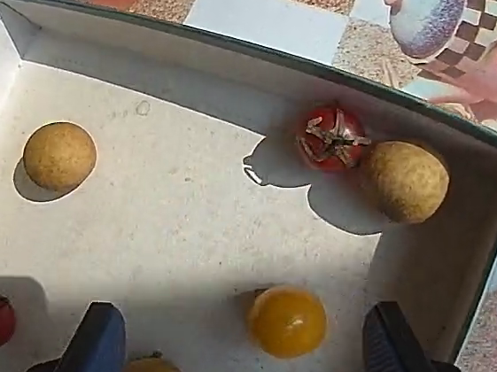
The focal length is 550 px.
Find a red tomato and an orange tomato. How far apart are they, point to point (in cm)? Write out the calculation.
Red tomato: at (329, 135), depth: about 16.6 cm
Orange tomato: at (288, 320), depth: about 15.5 cm
Difference in the image plane: about 5.6 cm
Depth difference = 16.6 - 15.5 = 1.1 cm
Straight-line distance = sqrt(difference in the image plane^2 + depth difference^2) = sqrt(5.6^2 + 1.1^2) = 5.7 cm
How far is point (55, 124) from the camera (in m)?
0.193
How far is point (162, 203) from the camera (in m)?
0.195
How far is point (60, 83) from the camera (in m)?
0.221
